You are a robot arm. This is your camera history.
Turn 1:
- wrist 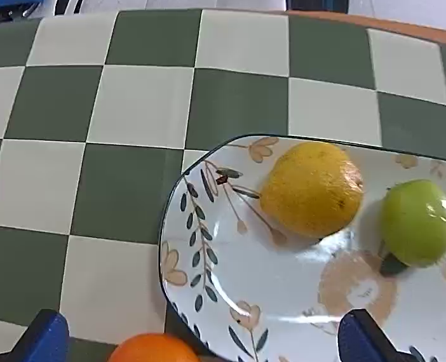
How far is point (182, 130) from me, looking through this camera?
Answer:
Looks like 29.5cm.
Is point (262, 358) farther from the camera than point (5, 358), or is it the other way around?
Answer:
It would be point (262, 358).
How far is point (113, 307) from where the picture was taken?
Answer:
25.4cm or so.
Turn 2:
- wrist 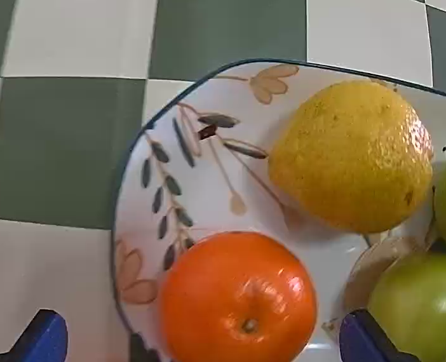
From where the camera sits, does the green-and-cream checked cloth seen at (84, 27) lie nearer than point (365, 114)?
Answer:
No.
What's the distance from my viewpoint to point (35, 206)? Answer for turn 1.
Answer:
It's 27.4cm away.
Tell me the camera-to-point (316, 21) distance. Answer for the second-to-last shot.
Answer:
33.4cm from the camera.
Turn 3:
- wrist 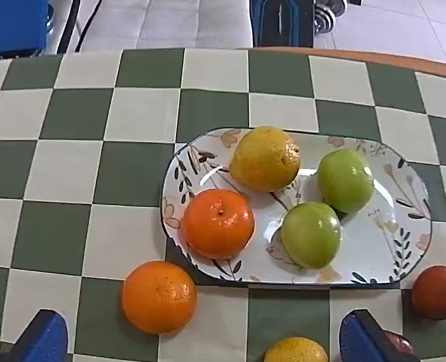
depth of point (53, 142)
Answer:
39.9cm, roughly.
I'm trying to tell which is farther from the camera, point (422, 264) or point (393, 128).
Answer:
The farther one is point (393, 128).
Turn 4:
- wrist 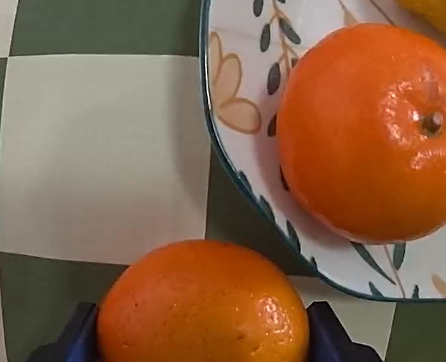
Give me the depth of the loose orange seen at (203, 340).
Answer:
The loose orange seen at (203, 340) sits about 8.6cm away.
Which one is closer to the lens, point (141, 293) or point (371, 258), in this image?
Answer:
Point (141, 293).
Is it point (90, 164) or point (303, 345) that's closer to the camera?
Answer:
It's point (303, 345).
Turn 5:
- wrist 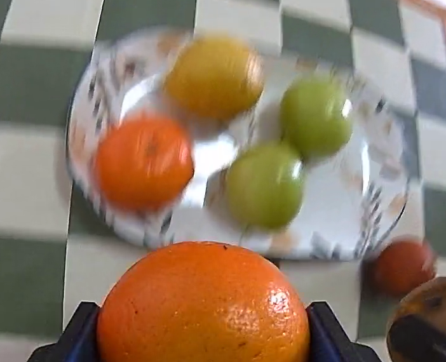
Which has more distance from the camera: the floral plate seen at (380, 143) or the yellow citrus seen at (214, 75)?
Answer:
I'd go with the floral plate.
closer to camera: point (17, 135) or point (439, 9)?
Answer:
That would be point (17, 135).
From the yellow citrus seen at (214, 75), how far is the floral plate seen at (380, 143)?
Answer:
Approximately 17.3cm.
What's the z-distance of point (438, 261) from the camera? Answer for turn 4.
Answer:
Somewhere near 12.0cm.
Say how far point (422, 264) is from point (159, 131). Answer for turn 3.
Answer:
About 31.3cm apart.
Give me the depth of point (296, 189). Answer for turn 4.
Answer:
Roughly 9.7cm.
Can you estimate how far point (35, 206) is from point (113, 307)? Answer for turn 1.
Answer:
The distance is about 9.9cm.
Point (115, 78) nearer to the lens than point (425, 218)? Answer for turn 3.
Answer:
No.
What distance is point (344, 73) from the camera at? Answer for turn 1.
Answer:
Approximately 31.7cm.
